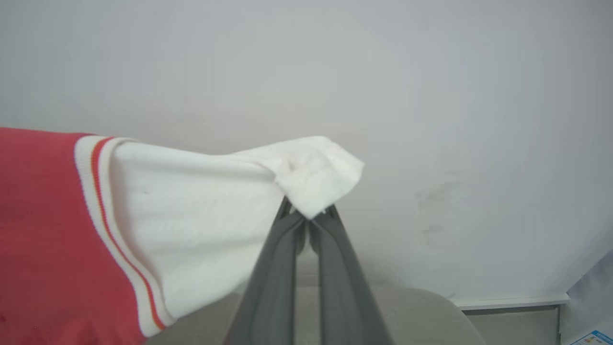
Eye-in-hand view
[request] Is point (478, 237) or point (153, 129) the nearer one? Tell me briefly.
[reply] Closer: point (153, 129)
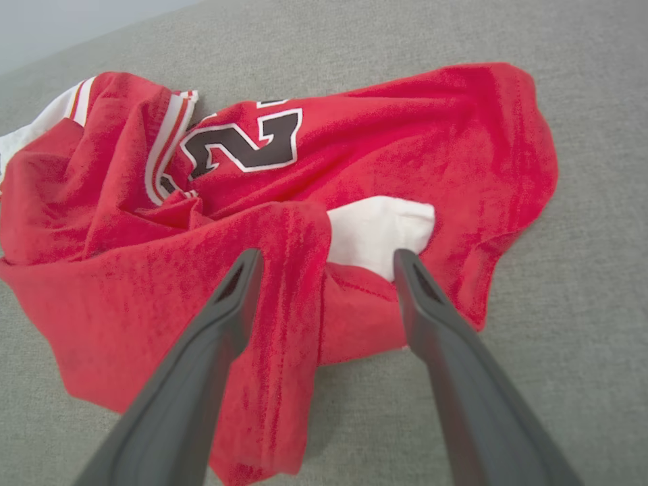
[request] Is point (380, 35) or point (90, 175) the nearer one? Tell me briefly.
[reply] Closer: point (90, 175)
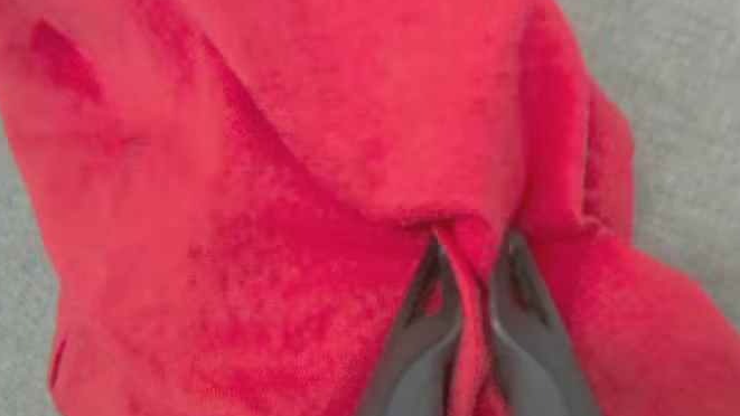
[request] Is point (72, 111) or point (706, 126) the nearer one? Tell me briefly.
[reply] Closer: point (706, 126)
